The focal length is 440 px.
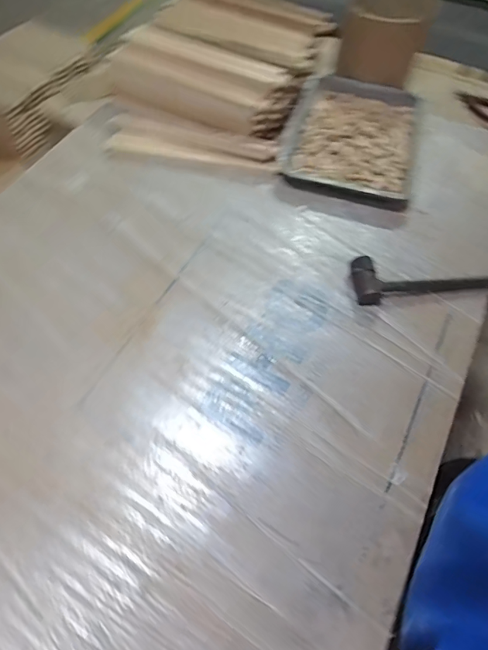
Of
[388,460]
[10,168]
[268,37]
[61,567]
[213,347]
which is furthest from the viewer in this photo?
[10,168]

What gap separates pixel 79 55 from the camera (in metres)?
1.831

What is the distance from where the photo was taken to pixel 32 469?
2.194 ft

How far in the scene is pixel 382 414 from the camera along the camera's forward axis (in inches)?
29.10

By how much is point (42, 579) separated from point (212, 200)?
0.703m

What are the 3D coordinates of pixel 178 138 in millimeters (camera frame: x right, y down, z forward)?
(-152, -430, 980)

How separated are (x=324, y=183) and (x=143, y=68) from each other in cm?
47.8

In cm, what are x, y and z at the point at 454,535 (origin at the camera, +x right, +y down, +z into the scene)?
(18.9, 18.8, 41.4)

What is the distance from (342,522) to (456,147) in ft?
2.909

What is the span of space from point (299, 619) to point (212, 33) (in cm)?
120.1

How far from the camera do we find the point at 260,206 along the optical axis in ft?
2.978

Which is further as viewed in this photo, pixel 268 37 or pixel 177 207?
pixel 268 37

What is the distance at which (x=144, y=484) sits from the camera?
2.208ft

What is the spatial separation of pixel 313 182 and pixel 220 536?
0.699 m

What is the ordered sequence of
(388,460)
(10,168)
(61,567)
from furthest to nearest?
(10,168) → (388,460) → (61,567)

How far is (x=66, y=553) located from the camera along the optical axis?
626 mm

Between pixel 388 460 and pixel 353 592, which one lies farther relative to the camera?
pixel 388 460

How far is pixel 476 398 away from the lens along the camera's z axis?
5.206ft

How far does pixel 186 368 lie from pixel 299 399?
199 millimetres

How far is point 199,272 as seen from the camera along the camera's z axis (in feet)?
2.782

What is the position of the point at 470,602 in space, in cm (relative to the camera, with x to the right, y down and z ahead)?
(16.2, 19.7, 33.2)

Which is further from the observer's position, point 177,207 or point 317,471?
point 177,207

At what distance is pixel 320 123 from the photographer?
1049mm
